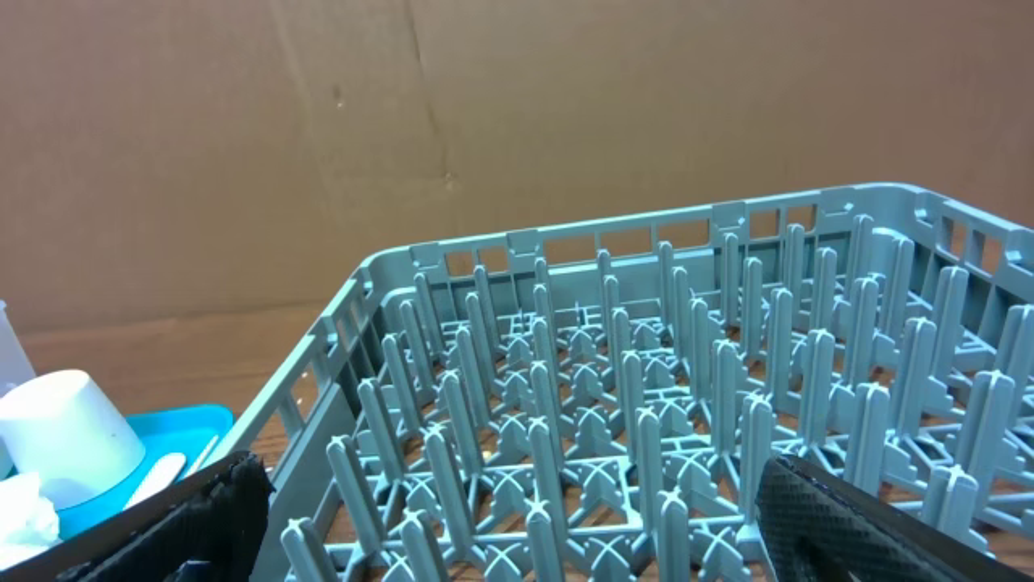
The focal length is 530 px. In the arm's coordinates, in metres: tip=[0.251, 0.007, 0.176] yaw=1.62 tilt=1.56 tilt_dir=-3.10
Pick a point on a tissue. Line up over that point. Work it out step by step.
Tissue: pixel (26, 510)
Where the gripper would land: below the image
Offset right in the image ≈ -0.337 m
Offset up in the image ≈ 0.169 m
Image right, in the arm's axes = (cos(yaw), sin(yaw)) = (cos(1.62), sin(1.62)) = (-0.049, 0.999)
Image up, in the arm's axes = (-sin(yaw), cos(yaw)) = (-0.999, -0.049)
Move = offset right · image right + offset up · image up = -0.337 · (-0.049, 0.999) + 0.169 · (-0.999, -0.049) = (-0.152, -0.345) m
Goal = tip + move = (0.251, 0.007) + (-0.152, -0.345) = (0.099, -0.338) m
Length of the move = √((-0.152)² + (-0.345)²) = 0.377 m
Lined up already (within 0.02 m)? 0.377 ≥ 0.02, so no
